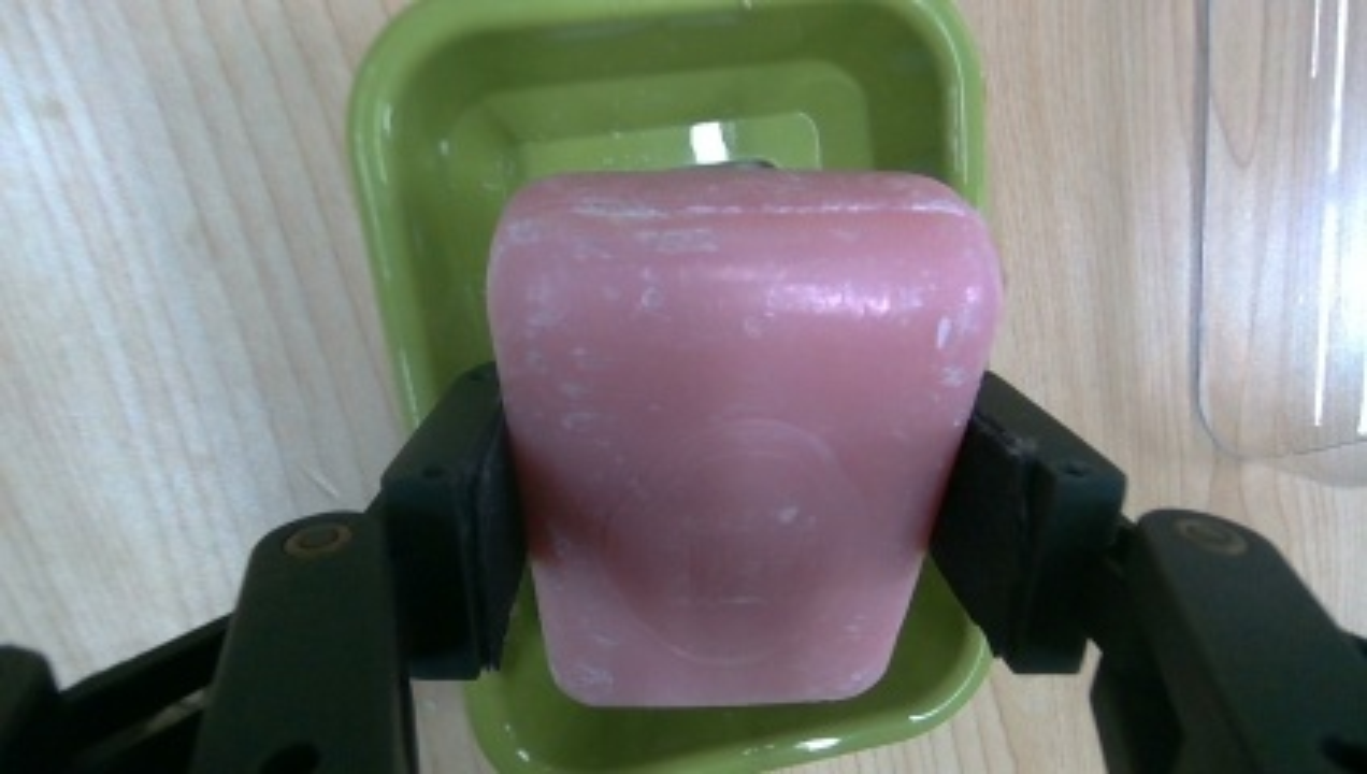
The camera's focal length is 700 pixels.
Ignore everything else; how wide is the pink soap? Tell me briefly.

Roughly 46 mm.

